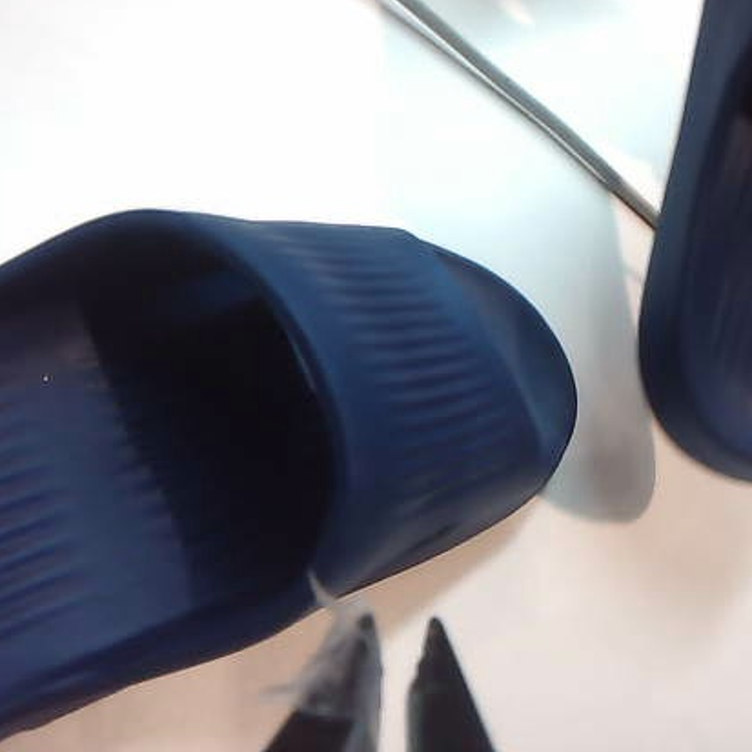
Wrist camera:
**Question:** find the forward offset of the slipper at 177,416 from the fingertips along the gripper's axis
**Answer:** Approximately 0.114 metres.

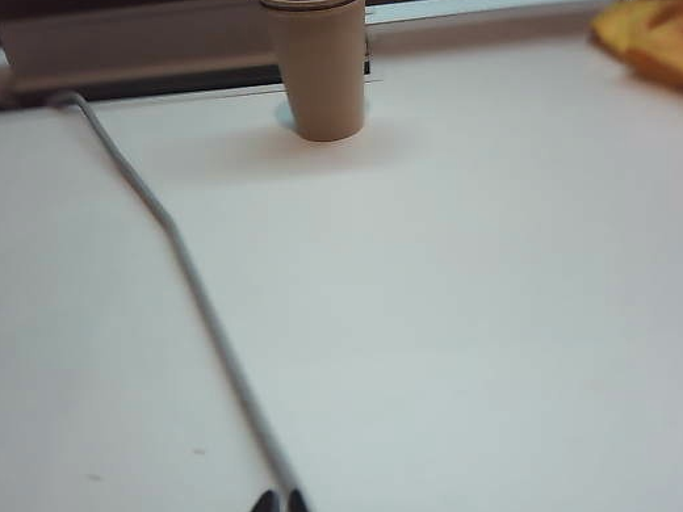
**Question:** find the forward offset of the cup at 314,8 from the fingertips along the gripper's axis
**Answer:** Approximately 0.342 metres.

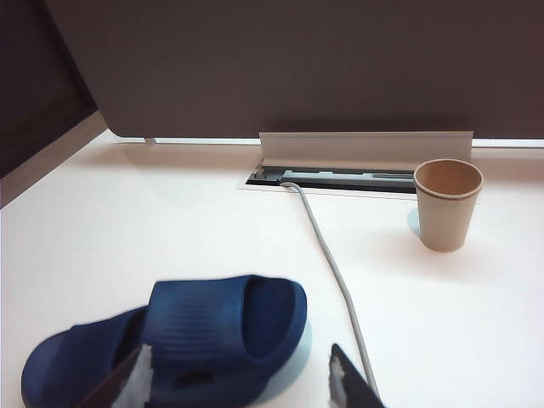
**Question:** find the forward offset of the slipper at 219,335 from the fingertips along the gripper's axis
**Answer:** Approximately 0.169 metres.

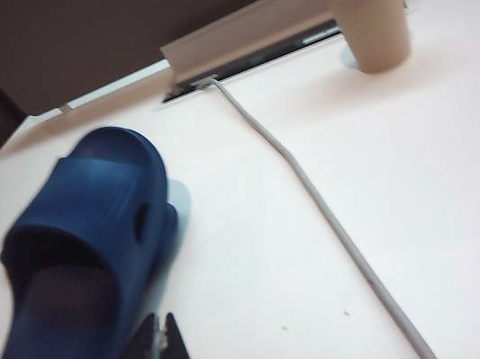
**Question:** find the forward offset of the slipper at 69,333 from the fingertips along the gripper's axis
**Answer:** Approximately 0.136 metres.

